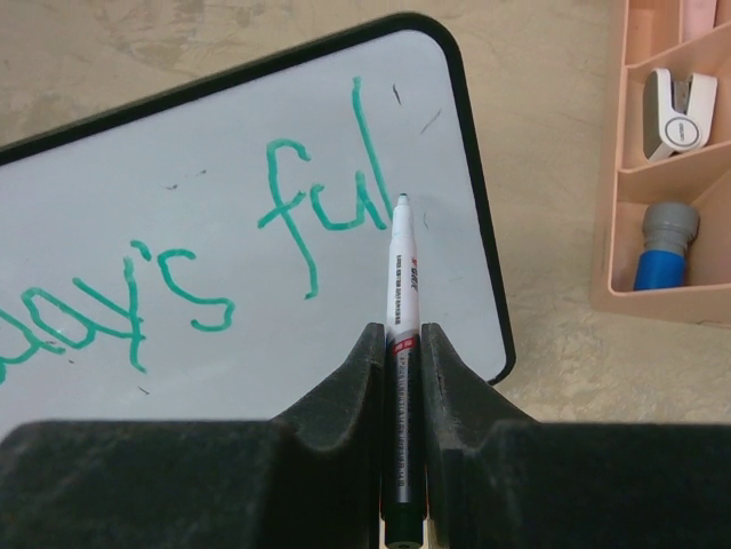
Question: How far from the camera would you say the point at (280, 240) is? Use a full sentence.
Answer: The photo places the point at (280, 240) at a depth of 21.5 centimetres.

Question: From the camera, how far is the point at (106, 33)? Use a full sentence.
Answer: Seen from the camera, the point at (106, 33) lies at a depth of 45.9 centimetres.

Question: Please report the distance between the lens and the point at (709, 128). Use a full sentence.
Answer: The z-distance from the camera to the point at (709, 128) is 29.1 centimetres.

